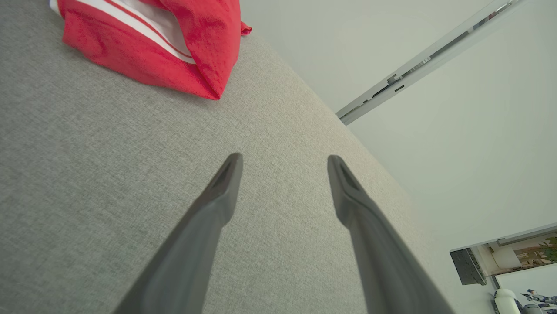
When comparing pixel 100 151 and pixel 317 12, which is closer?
pixel 100 151

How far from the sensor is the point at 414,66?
29.04 inches

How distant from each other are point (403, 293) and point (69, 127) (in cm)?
19.9

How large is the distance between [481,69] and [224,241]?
973 mm

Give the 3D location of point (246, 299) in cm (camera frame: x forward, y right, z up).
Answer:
(16.8, -2.6, -12.0)

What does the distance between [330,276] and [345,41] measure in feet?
2.430

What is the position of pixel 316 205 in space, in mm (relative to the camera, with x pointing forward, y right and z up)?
(263, 47, -67)

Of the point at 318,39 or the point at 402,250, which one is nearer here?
the point at 402,250

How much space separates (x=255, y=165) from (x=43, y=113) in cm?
16.7

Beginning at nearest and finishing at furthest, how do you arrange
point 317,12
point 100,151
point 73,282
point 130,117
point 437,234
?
1. point 73,282
2. point 100,151
3. point 130,117
4. point 437,234
5. point 317,12

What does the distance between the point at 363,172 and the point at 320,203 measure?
184mm

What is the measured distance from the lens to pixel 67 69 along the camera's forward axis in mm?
150

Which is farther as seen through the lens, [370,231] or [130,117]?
[130,117]

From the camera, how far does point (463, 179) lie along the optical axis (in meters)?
0.937

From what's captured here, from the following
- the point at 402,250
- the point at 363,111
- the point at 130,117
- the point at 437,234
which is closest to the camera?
the point at 402,250

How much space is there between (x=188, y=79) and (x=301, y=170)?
166 millimetres

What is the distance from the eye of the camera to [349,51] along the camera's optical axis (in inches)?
29.35

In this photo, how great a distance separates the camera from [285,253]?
0.674ft

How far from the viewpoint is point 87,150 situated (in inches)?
5.46

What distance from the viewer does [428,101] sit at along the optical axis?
79.3 cm

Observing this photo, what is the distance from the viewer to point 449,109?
78.9cm

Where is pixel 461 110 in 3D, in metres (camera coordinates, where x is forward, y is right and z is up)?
(0.781, 0.698, 0.155)

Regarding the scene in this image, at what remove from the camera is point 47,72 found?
0.462 ft
